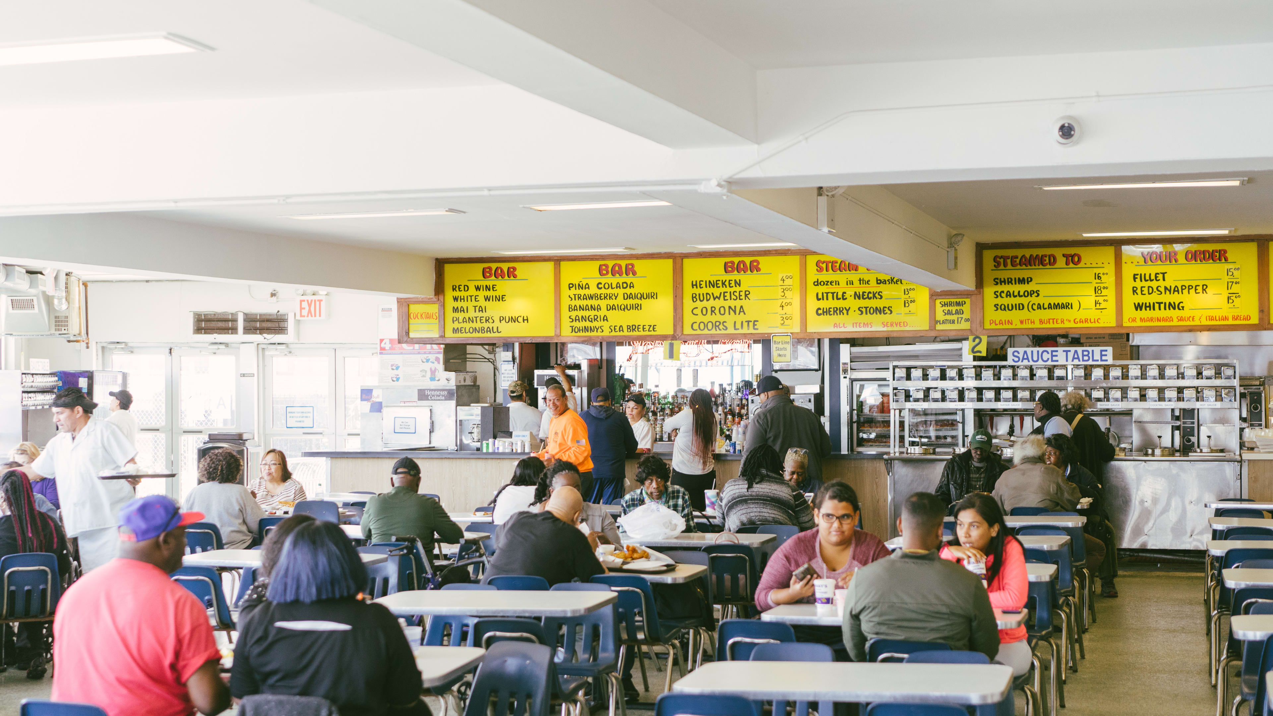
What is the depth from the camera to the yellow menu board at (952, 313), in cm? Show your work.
Edge pixels: (934, 313), (970, 313)
Physical span parallel to the image plane ≈ 31.5 cm
Apparent span = 970 - 934 = 36 px
Focal length ≈ 1160 px
Distance from the camera = focal length × physical span / apparent span = 1160 × 31.5 / 36 = 1015.0 cm
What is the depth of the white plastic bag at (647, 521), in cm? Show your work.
Edge pixels: (623, 528), (683, 518)
Physical span parallel to the image plane ≈ 34.8 cm
Apparent span = √((683 - 623)² + (528 - 518)²) = 61 px
Distance from the camera = focal length × physical span / apparent span = 1160 × 34.8 / 61 = 661.8 cm
